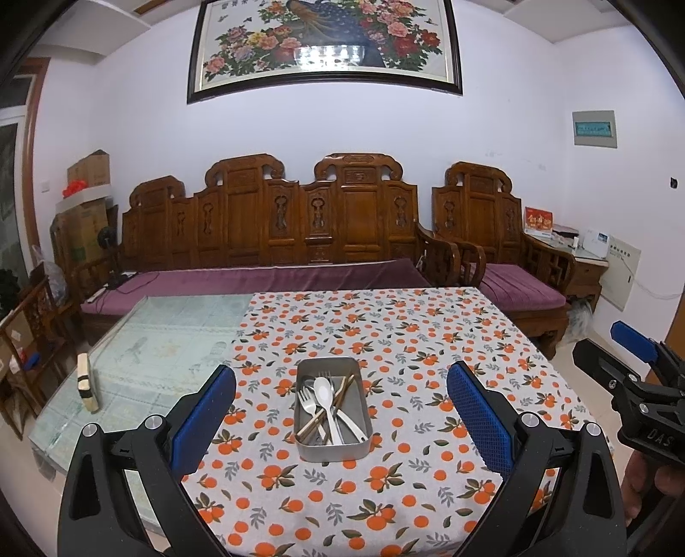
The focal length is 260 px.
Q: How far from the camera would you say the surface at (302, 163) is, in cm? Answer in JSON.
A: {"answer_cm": 143.7}
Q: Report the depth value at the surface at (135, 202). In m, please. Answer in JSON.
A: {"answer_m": 1.406}
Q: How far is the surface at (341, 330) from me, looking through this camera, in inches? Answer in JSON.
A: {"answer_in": 27.8}
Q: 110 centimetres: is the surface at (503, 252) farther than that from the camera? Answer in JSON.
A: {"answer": true}
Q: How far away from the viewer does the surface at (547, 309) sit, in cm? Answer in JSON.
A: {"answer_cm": 104.1}
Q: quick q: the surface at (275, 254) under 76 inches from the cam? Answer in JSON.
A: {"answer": true}
